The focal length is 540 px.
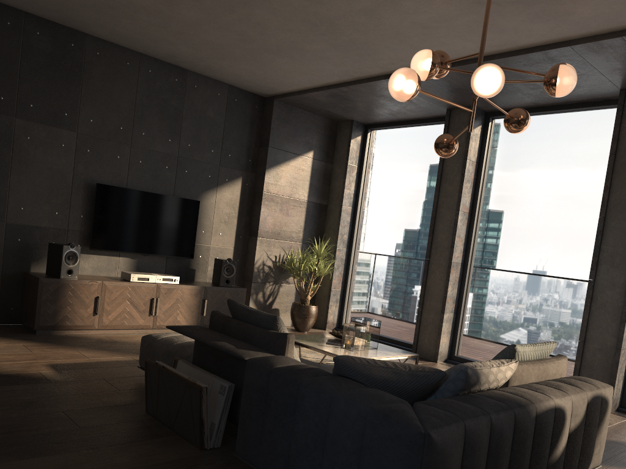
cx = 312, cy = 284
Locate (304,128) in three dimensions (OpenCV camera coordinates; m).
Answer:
(-0.12, -2.14, 7.42)

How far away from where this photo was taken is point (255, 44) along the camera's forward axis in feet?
17.3

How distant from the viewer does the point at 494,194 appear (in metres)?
6.28

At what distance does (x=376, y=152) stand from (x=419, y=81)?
15.0 ft

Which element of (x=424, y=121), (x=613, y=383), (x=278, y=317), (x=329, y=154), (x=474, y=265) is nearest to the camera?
(x=278, y=317)

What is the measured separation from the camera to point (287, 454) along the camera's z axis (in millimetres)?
2452

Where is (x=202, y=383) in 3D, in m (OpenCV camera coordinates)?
(-0.60, 0.54, 2.93)

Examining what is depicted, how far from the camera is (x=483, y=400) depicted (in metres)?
2.38

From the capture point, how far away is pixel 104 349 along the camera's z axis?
4.93 m

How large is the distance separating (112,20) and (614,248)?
521cm

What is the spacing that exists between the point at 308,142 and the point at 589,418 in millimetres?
5505

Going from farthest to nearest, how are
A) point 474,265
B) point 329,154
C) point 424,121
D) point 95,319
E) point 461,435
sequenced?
point 329,154
point 424,121
point 474,265
point 95,319
point 461,435

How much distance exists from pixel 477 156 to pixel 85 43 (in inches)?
176

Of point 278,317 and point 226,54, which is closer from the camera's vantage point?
point 278,317

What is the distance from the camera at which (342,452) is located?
85.8 inches

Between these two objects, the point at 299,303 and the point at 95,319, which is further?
the point at 299,303

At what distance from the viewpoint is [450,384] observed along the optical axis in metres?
2.48

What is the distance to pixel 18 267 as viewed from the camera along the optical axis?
544 centimetres

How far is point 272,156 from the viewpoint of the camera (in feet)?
23.4

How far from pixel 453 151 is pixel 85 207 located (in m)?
3.88

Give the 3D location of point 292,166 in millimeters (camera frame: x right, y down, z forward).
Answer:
(-280, -1608, 7377)

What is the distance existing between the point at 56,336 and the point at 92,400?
6.61 feet

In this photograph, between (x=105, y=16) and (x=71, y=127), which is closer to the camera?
(x=105, y=16)
